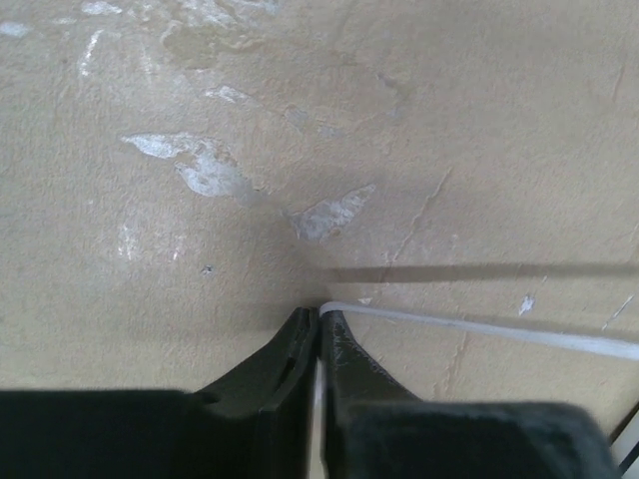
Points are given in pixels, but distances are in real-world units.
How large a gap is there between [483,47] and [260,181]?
3.10 inches

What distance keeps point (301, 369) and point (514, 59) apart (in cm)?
11.1

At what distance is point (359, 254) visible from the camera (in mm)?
146

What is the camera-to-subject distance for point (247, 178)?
0.134 metres

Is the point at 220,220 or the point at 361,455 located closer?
the point at 361,455

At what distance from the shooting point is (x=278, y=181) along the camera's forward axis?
0.135m

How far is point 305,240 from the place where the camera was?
0.143 m

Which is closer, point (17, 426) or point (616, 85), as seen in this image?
point (17, 426)

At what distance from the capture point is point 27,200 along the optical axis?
0.130 m

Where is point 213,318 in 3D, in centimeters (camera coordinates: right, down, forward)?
(-3.6, 2.7, 15.0)

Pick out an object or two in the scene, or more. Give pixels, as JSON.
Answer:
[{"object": "lace", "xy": [551, 340]}]

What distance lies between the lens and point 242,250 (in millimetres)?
142

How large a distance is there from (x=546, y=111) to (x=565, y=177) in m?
0.025

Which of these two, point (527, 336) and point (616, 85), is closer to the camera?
point (616, 85)

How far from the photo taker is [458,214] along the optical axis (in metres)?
0.145

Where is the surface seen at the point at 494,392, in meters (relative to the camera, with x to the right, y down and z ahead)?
(0.074, 0.064, 0.175)

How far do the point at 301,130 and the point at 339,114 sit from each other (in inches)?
0.50

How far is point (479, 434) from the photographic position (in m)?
0.030
